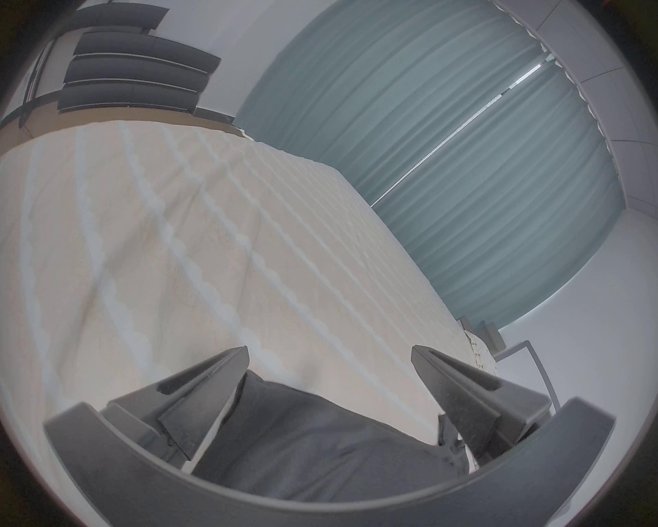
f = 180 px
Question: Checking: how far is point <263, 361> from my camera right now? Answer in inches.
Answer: Roughly 5.5 inches.

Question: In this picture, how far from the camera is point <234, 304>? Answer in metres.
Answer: About 0.153 metres.

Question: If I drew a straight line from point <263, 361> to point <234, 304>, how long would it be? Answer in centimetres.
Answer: 5.9 centimetres

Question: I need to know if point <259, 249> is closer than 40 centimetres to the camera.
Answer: yes

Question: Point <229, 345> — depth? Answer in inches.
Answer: 5.0 inches.

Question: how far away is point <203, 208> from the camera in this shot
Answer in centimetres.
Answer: 18.6 centimetres from the camera.

